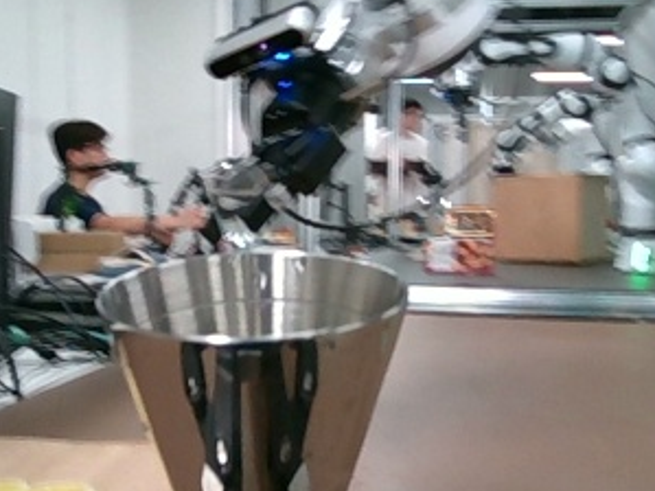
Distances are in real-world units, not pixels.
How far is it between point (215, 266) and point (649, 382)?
1.041 metres

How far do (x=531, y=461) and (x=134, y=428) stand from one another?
377 millimetres

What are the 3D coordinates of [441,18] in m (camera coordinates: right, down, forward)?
(0.091, -0.181, 0.691)

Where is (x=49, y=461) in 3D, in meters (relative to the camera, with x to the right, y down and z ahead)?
(-0.217, 0.169, 0.650)

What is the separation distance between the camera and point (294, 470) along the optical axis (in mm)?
114

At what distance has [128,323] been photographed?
12.6 cm

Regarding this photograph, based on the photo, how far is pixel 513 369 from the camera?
1151 mm

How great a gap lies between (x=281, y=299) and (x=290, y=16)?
0.561 m

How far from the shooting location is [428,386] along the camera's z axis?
40.48 inches

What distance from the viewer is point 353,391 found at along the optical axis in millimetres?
115

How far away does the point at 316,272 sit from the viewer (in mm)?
140

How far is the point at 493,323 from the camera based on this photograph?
160.9 cm

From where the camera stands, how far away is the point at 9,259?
1330 mm

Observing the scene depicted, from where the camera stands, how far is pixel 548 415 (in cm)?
89.4

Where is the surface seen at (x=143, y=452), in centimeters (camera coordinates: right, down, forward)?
(-14.7, 16.6, 67.0)
